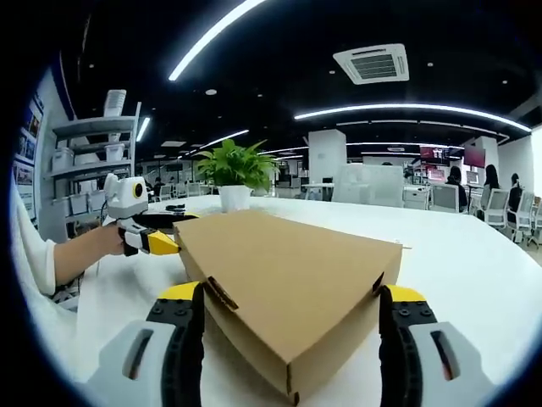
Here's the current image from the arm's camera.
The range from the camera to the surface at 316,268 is 4.8 inches.
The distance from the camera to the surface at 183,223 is 9.5 inches.
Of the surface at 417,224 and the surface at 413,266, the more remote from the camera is the surface at 417,224.
